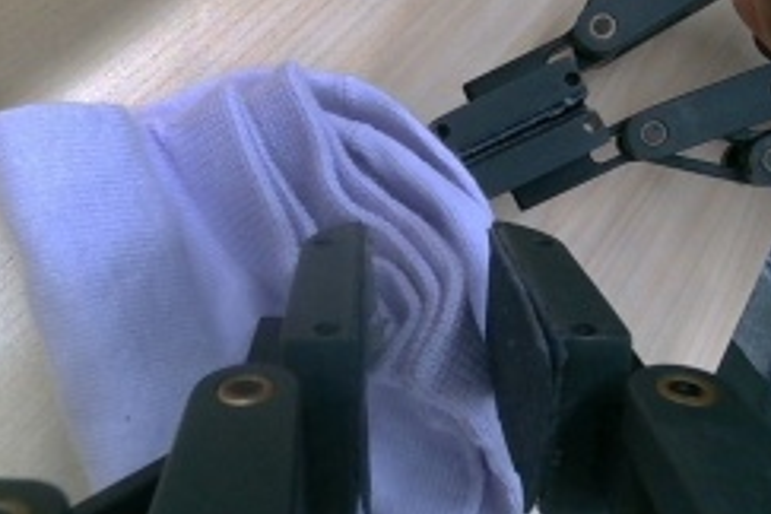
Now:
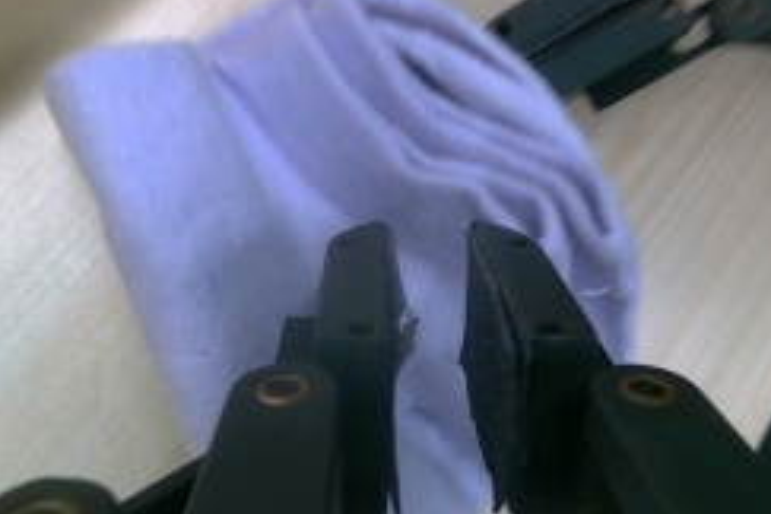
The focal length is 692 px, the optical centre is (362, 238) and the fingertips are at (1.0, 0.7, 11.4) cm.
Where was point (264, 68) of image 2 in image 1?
[199, 140]
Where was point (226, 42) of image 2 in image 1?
[164, 112]
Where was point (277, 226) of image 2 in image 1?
[202, 293]
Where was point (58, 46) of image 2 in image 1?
out of view
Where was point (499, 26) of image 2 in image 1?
[439, 127]
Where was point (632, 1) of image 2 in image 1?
[561, 116]
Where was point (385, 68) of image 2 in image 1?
[325, 151]
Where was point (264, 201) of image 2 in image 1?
[191, 267]
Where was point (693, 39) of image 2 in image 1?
[605, 154]
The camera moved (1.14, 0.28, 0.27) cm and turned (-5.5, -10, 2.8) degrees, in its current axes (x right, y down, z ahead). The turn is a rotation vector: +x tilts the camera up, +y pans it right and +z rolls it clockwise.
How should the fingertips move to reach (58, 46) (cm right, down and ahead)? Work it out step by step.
Same point in image 1: out of view, so can't triangulate
Depth by eye ~ 12.7 cm
Right of the camera = (x - centre x) * depth / focal length = (58 - 362) * 12.7 / 692 = -5.6 cm
Down from the camera = (y - centre y) * depth / focal length = (46 - 238) * 12.7 / 692 = -3.5 cm
Offset = (right, down, depth) - fingertips = (-5.6, -3.5, 12.7) - (1.0, 0.7, 11.4) = (-6.6, -4.2, 1.3) cm
Between the fingers? no
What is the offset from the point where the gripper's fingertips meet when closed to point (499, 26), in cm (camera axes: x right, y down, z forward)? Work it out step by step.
Same point in image 1: (439, 127)
Lens distortion: small
With the camera's turn undone = (439, 127) rotated by (5.5, 10, -2.8) degrees = (560, 45)
Shift in x = 560 - 499 = 61 px
Pixels from centre = 560 - 362 = 198 px
Depth = (focal length * move right - pixels from centre * move ahead) / shift = (692 * 1.14 - 198 * 0.27) / 61 = (788.88 - 53.46) / 61 = 735.42 / 61 = 12.1 cm
Right of the camera = (x - centre x) * depth / focal length = (499 - 362) * 12.1 / 692 = 2.4 cm
Down from the camera = (y - centre y) * depth / focal length = (26 - 238) * 12.1 / 692 = -3.7 cm
Offset = (right, down, depth) - fingertips = (2.4, -3.7, 12.1) - (1.0, 0.7, 11.4) = (1.4, -4.4, 0.7) cm
Between the fingers? no
